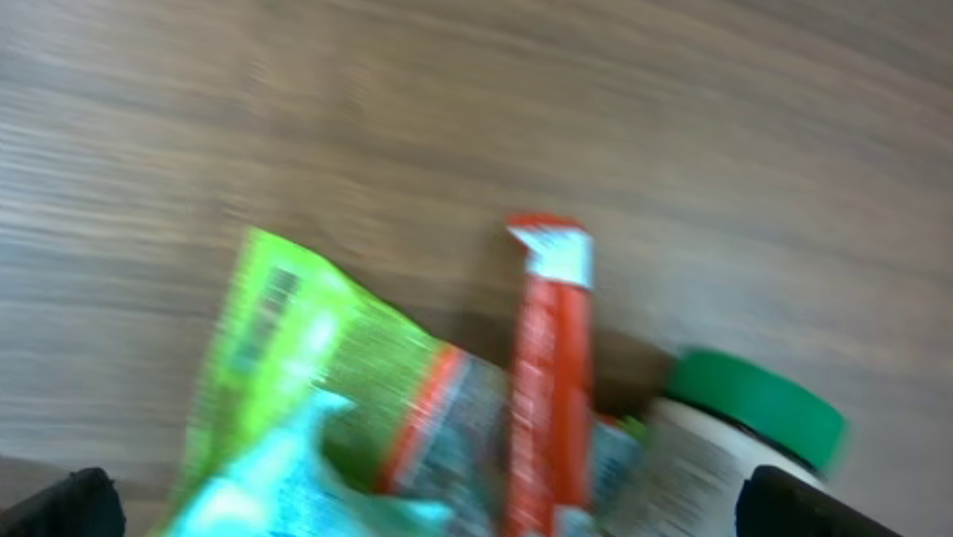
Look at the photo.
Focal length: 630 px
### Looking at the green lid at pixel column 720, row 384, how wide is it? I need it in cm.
2.1 centimeters.

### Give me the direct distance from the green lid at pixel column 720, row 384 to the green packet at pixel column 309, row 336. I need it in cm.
15.3 centimeters.

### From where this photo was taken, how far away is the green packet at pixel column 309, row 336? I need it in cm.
21.5 centimeters.

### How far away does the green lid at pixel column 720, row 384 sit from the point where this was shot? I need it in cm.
23.3 centimeters.

